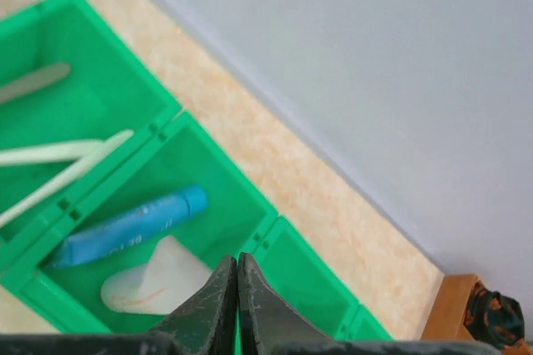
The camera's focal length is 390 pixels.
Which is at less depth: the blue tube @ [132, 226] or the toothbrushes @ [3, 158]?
It looks like the toothbrushes is nearer.

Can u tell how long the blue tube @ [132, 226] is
I'd guess 0.140 metres.

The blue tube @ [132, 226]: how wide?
0.027 metres, roughly.

